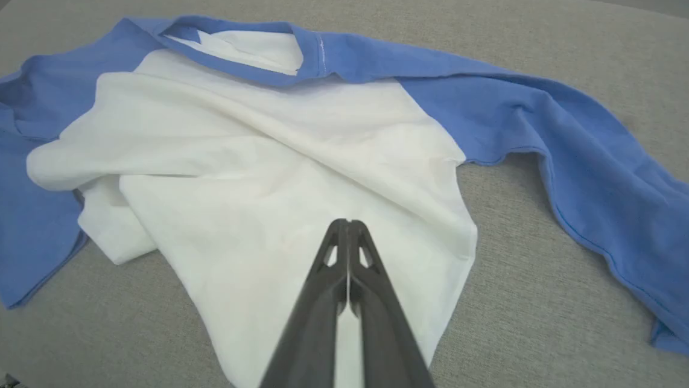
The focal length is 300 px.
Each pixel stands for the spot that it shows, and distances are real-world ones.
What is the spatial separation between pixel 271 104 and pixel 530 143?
0.610ft

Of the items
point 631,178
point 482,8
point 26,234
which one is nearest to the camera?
point 631,178

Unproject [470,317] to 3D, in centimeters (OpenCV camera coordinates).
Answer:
(7.3, 7.2, 17.2)

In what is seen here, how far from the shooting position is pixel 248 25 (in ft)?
0.867

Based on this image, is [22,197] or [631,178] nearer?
[631,178]

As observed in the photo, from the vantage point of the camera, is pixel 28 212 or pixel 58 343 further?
pixel 28 212

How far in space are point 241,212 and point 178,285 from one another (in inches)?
2.70

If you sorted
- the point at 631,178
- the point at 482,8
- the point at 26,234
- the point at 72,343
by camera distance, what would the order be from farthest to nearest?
the point at 482,8 → the point at 26,234 → the point at 72,343 → the point at 631,178

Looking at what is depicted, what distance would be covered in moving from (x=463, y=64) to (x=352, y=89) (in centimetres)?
8.4

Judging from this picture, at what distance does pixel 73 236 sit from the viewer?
0.719ft

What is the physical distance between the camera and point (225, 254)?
0.189 metres

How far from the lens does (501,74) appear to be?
0.703 ft

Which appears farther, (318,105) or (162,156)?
(318,105)

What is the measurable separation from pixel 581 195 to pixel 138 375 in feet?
1.004

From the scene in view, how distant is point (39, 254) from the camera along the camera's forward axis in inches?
8.57

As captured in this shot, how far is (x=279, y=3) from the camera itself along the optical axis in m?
0.303

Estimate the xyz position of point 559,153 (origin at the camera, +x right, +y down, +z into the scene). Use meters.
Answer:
(0.141, -0.026, 0.195)

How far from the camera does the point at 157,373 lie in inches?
7.09

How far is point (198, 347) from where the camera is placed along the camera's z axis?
18.1 centimetres

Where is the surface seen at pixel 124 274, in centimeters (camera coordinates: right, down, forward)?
(-15.7, 5.8, 20.5)

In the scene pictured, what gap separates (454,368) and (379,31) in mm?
270

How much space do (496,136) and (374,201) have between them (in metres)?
0.099

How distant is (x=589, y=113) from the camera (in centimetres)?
20.6
